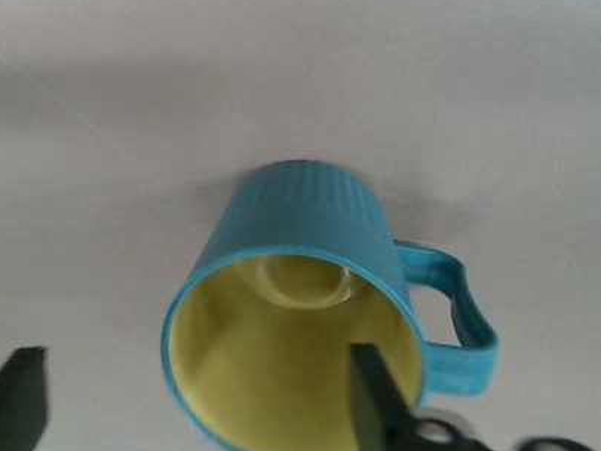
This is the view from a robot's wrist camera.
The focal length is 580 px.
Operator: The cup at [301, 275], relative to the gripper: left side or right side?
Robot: right
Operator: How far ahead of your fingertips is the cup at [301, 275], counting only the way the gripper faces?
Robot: approx. 0.094 m
